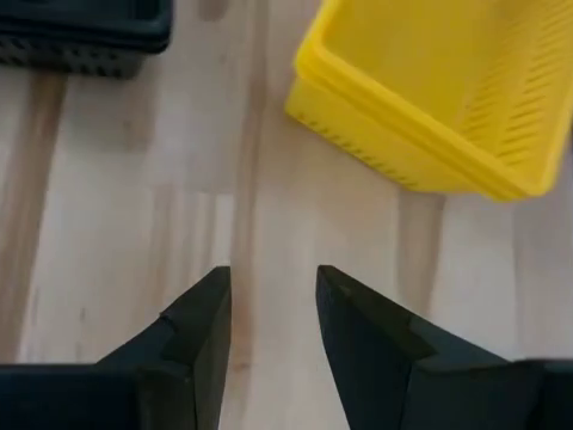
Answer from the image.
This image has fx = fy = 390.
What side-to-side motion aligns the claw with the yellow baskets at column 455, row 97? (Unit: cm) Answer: Right 12 centimeters
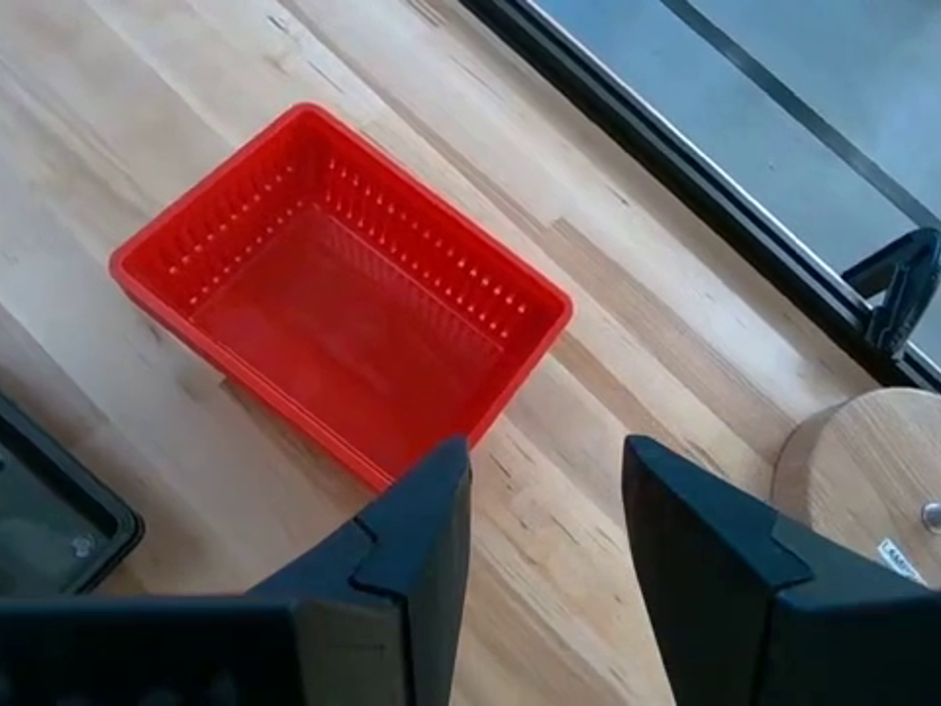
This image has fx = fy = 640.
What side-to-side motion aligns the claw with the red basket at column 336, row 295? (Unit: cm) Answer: Left 9 centimeters
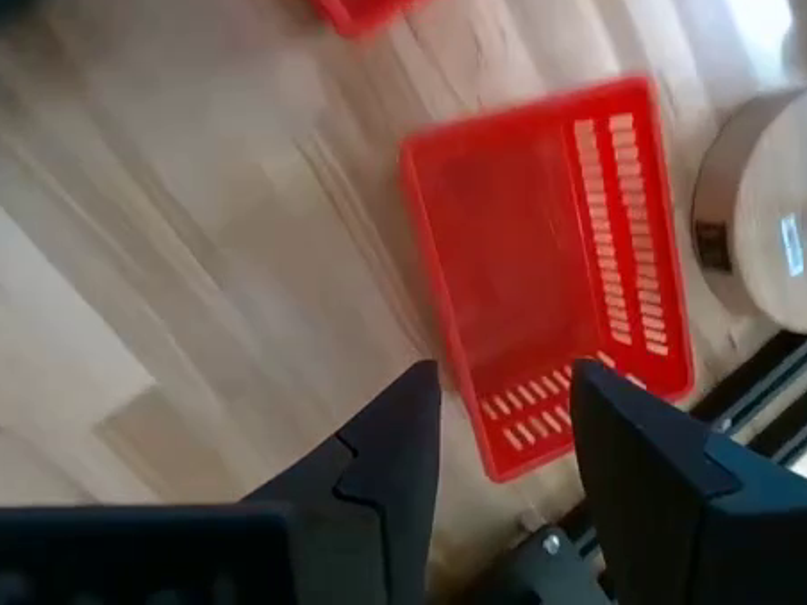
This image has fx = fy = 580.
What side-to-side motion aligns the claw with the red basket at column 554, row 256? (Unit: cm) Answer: Right 4 centimeters
